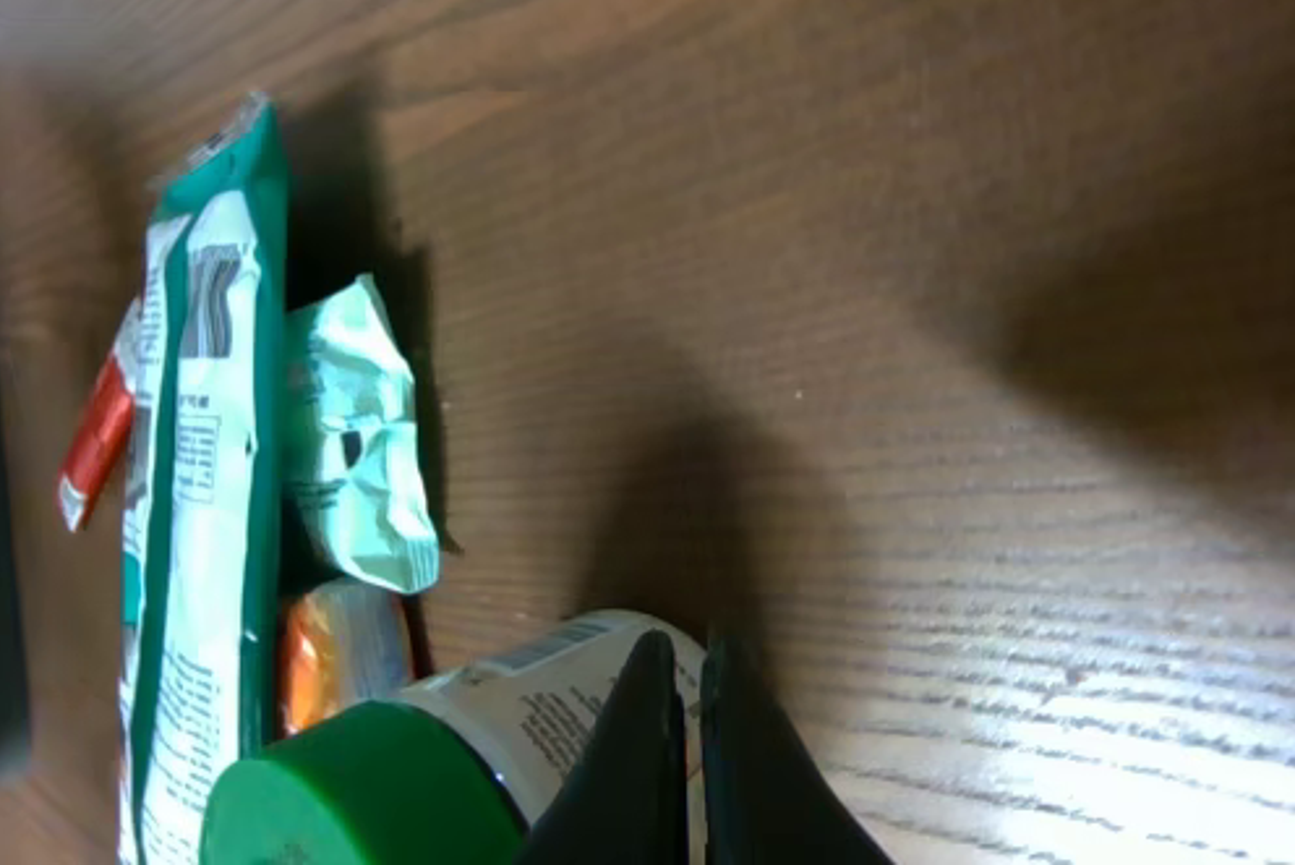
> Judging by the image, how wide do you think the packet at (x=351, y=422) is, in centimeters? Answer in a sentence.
It measures about 3.6cm.
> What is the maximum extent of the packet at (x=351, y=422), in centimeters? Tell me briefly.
Around 7.4cm, longest side.
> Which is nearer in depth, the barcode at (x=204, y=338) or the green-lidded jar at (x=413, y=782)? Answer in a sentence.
It's the green-lidded jar.
